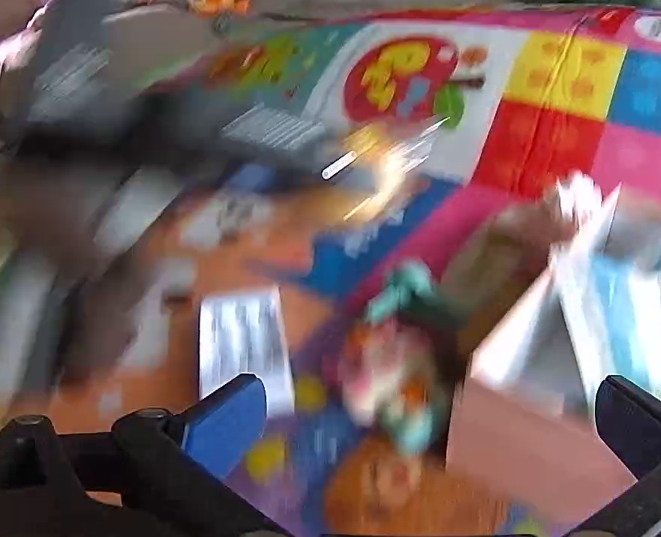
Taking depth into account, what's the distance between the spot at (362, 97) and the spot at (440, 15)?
Approx. 15.1cm.

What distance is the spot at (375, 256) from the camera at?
Approx. 38.1cm.

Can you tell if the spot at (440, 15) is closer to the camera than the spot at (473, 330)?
No.

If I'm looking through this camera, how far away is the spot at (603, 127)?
Approx. 42.4cm.

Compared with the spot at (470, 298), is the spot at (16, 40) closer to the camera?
No.

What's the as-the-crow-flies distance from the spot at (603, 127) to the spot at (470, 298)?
Approx. 21.8cm.

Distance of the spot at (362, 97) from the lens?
Approx. 53.8cm.

